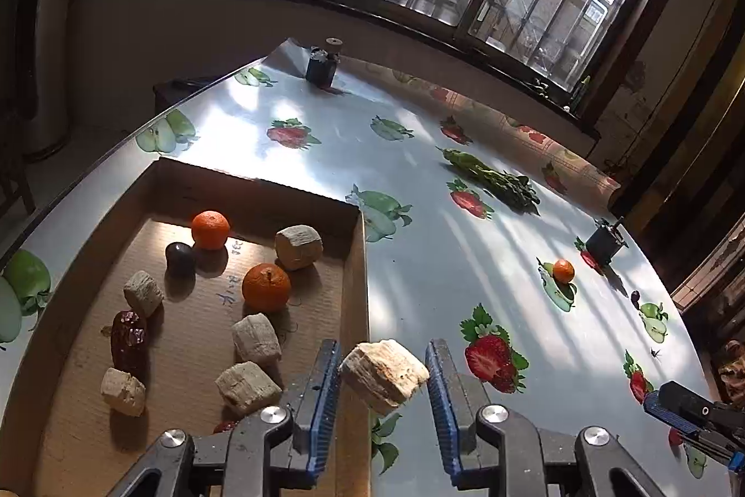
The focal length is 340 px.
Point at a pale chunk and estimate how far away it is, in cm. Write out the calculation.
Position in the image: (384, 372)
Edges: (357, 346), (408, 398)
Size in the image = sqrt((408 - 357)^2 + (398 - 346)^2) = 73 px
Actual size: about 2.3 cm
Distance from the camera = focal length * actual size / size in the image = 340 * 2.3 / 73 = 10.7 cm
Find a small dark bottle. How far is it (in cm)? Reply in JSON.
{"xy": [325, 59], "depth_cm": 56.4}
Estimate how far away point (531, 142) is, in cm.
69.7
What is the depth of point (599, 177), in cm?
71.6
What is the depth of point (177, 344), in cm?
18.9
